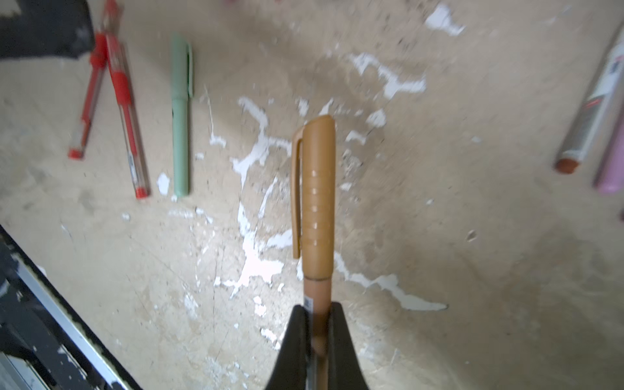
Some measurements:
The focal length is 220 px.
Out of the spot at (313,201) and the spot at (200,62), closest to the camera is the spot at (313,201).
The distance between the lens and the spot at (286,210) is 180 millimetres.
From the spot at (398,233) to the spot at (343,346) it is 117 millimetres.
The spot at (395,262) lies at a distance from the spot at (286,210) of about 93 millimetres.
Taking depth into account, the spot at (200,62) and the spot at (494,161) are 262 millimetres apart.
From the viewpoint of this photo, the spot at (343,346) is 70 millimetres away.
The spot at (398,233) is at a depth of 170 millimetres.
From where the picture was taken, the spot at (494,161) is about 169 millimetres away.
